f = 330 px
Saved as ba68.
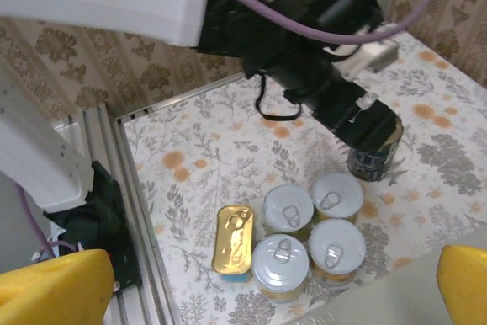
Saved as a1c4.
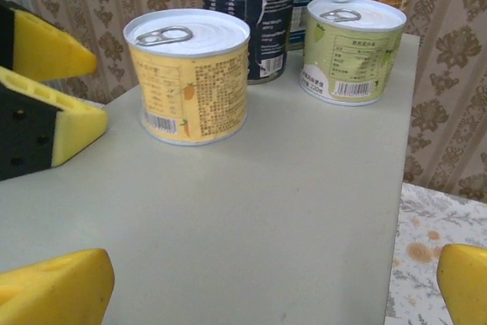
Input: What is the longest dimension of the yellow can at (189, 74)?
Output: about 9.2 centimeters
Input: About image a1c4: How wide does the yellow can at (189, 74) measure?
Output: about 6.4 centimeters
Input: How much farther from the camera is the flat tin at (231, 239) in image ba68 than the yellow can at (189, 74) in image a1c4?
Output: 27.6 centimeters
